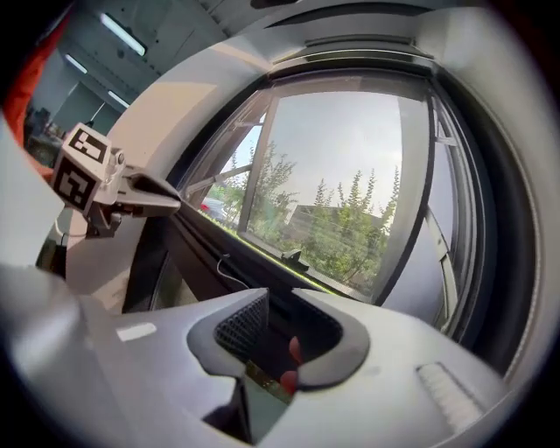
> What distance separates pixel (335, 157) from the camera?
43.7 centimetres
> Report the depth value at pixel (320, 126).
45.3 centimetres
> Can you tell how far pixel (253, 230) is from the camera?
67.4 centimetres
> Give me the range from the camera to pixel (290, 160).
53.4 centimetres
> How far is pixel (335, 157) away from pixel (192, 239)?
51.4 centimetres
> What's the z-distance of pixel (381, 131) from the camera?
34.2 centimetres
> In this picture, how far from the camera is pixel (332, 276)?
46.0 centimetres
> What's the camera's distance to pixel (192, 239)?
23.7 centimetres
